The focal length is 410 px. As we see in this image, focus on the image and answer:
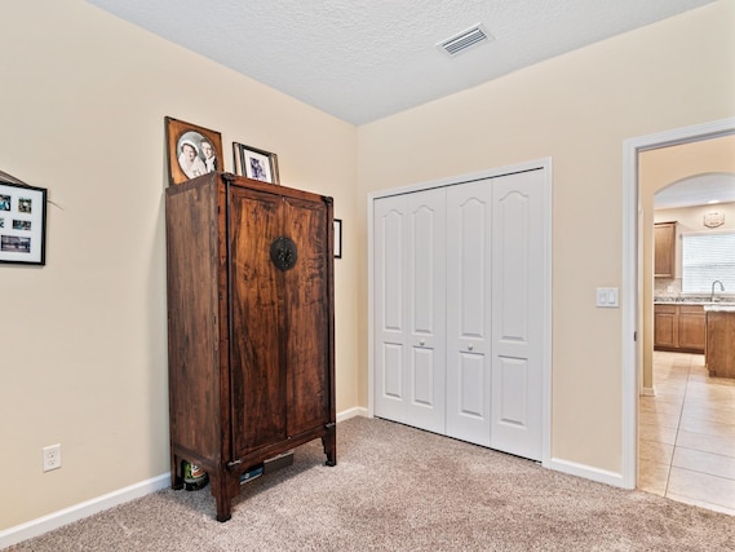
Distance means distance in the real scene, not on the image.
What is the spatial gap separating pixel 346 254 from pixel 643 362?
11.3 ft

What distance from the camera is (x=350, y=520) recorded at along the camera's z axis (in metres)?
2.11

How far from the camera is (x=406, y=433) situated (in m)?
3.29

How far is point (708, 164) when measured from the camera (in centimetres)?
419

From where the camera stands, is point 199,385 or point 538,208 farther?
point 538,208

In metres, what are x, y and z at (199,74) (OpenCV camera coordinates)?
(-1.07, -1.28, 2.59)

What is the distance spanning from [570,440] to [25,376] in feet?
9.96

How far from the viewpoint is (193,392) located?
7.36ft

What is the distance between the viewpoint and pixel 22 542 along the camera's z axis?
1869mm

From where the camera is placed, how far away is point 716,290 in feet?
24.2

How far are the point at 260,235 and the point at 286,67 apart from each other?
1260mm

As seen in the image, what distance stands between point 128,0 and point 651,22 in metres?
2.83

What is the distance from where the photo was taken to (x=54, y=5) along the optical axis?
200cm

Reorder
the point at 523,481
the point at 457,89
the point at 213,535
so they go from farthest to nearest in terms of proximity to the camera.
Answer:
the point at 457,89 → the point at 523,481 → the point at 213,535

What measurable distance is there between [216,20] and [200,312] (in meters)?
1.61

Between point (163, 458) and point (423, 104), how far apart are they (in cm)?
310

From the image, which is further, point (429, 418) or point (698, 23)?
point (429, 418)

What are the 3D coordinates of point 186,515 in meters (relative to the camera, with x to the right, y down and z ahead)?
(-0.95, 1.25, 2.13)

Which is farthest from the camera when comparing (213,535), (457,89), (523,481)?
(457,89)

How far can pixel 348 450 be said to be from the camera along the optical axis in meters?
2.97

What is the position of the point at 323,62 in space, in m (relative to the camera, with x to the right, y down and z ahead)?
(-0.29, -1.40, 2.70)

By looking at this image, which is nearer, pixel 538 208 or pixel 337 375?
pixel 538 208

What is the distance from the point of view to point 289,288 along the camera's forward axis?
2493 mm
